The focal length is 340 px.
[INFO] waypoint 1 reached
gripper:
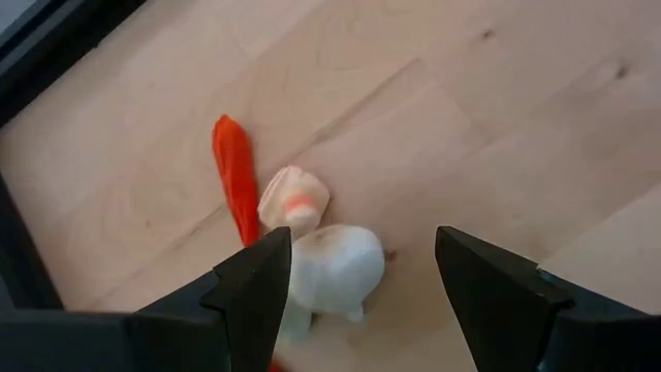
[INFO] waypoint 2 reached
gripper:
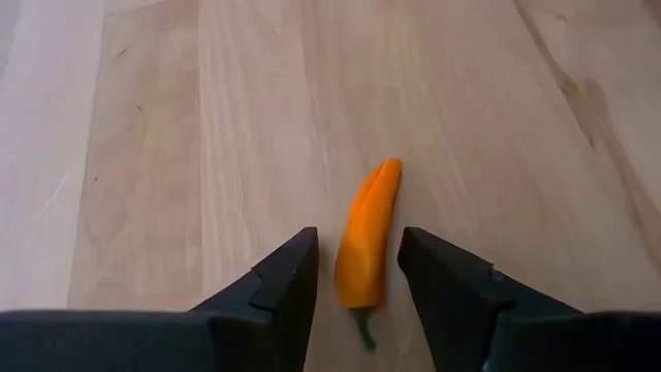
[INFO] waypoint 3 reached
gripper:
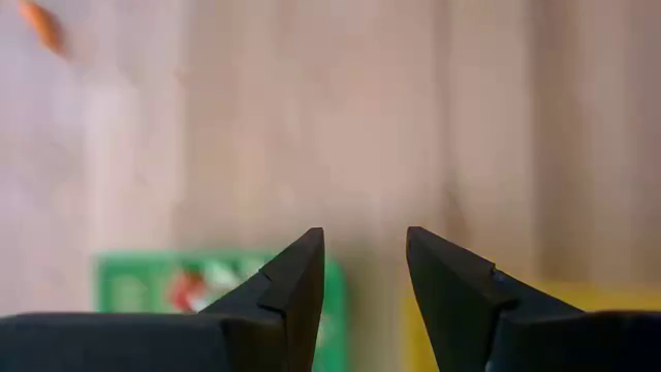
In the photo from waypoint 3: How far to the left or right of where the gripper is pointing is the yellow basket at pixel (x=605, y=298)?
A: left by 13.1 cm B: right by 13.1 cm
B
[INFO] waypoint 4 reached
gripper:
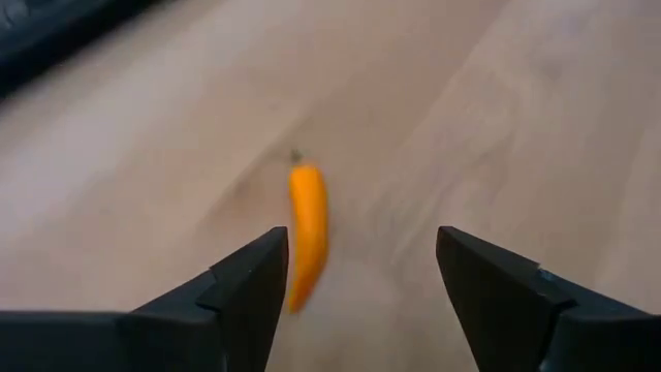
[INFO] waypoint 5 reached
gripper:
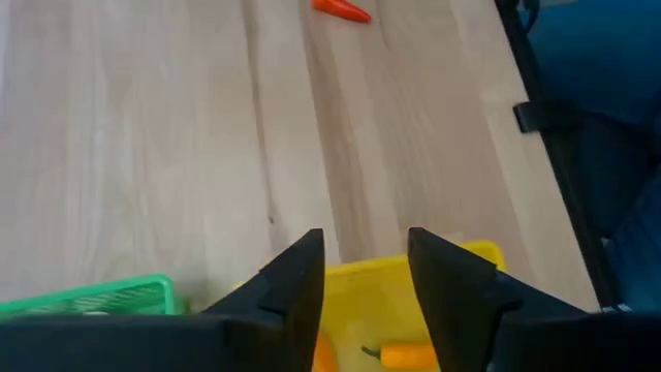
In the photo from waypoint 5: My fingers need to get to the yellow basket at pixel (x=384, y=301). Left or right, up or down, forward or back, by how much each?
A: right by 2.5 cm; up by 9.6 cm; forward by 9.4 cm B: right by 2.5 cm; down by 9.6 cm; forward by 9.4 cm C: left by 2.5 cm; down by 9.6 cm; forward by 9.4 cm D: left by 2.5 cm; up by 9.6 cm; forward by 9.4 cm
B
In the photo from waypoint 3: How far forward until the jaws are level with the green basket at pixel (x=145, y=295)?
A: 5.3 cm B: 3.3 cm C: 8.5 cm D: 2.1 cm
C
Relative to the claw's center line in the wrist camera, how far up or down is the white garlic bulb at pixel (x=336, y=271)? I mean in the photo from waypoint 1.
Down by 1.5 cm
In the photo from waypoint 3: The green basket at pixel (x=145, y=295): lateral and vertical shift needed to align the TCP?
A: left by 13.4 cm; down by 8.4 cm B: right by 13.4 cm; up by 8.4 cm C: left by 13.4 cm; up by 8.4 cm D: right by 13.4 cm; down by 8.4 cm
A
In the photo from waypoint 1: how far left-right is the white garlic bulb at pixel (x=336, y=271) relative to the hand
Left by 0.9 cm
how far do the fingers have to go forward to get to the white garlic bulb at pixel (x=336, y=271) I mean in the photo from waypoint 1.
0.9 cm
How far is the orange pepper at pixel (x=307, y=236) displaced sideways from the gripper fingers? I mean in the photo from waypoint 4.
Left by 2.0 cm
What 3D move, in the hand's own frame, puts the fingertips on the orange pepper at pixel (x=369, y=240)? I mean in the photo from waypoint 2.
Right by 0.0 cm; up by 0.9 cm; back by 1.1 cm
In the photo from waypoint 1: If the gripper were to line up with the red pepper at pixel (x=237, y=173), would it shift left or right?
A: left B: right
A
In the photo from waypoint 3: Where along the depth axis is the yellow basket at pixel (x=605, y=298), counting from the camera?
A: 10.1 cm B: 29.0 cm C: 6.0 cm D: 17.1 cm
D
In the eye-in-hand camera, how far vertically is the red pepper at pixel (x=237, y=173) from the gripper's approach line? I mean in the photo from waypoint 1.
Up by 1.3 cm
